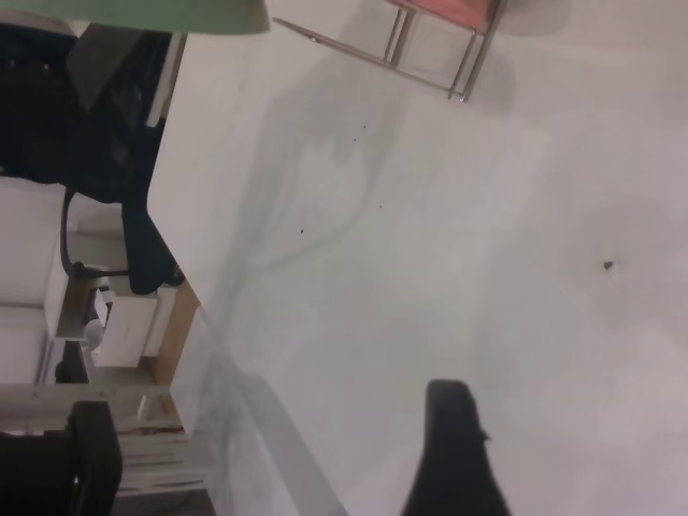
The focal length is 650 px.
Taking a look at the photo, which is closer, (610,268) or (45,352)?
(610,268)

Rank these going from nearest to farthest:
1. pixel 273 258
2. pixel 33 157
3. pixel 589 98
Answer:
pixel 589 98 < pixel 273 258 < pixel 33 157

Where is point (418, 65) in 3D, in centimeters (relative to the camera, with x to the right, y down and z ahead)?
(5.3, -13.0, 43.0)

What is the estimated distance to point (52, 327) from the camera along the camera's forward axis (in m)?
3.159

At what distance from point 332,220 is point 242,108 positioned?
0.221 m

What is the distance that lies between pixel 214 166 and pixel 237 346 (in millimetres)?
206

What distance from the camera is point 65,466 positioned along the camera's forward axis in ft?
1.795

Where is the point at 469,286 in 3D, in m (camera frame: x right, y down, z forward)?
(0.074, 0.013, 0.371)

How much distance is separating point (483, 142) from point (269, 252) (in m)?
0.255

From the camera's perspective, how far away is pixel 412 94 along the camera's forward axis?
433 millimetres

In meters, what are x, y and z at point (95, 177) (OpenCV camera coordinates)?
(-0.691, -0.244, 1.873)

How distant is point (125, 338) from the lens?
2933 millimetres

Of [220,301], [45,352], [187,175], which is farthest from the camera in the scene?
[45,352]

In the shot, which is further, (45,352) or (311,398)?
(45,352)

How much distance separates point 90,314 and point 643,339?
10.460 feet

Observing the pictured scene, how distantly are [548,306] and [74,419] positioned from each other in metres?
0.427

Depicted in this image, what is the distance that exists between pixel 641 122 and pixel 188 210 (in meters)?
0.548

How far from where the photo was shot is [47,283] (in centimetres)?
318.0

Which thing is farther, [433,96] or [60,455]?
[60,455]

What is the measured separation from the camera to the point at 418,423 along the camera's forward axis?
0.395 metres

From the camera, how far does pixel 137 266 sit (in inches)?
85.13

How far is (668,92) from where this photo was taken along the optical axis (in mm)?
286

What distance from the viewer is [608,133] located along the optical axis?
30.8cm
